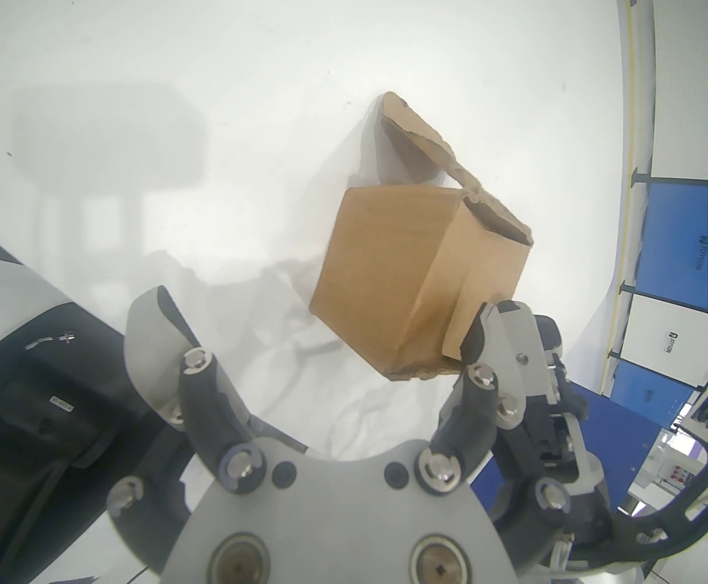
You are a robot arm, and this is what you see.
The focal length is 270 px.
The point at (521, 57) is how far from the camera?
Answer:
20.6 cm.
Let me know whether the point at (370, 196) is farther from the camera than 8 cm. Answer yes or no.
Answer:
Yes.
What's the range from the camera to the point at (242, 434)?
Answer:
6.9 cm.
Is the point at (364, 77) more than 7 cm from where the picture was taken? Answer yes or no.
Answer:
Yes.
